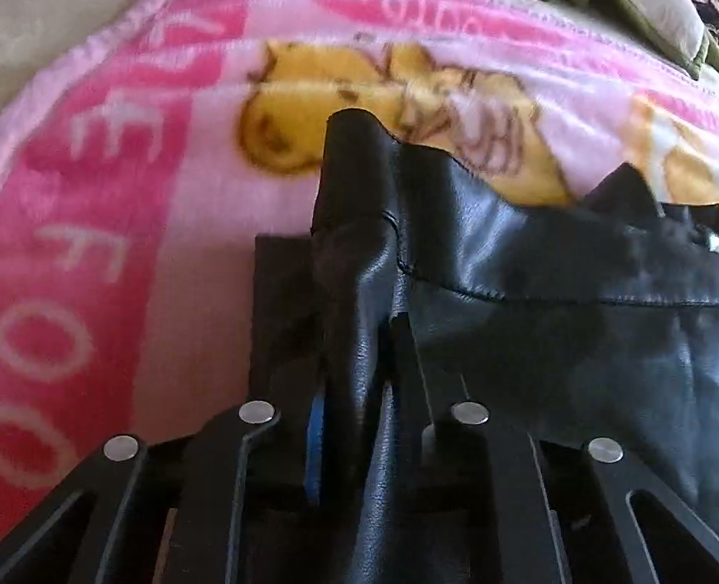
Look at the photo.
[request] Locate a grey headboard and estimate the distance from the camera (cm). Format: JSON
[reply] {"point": null, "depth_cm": null}
[request] Give a pixel on the pink cartoon blanket, and its distance along the optical axis in cm. Format: JSON
[reply] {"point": [89, 212], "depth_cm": 16}
[request] camera to pixel (8, 35) distance pls
(in cm) Roughly is fine. Format: JSON
[reply] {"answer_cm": 25}
